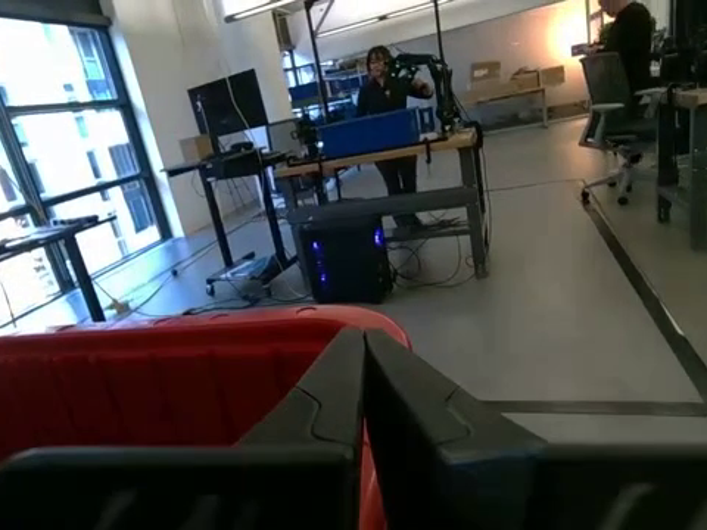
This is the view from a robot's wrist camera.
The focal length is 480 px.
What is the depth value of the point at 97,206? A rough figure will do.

427 centimetres

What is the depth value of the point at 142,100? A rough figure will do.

440 centimetres

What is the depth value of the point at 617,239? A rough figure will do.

307 centimetres

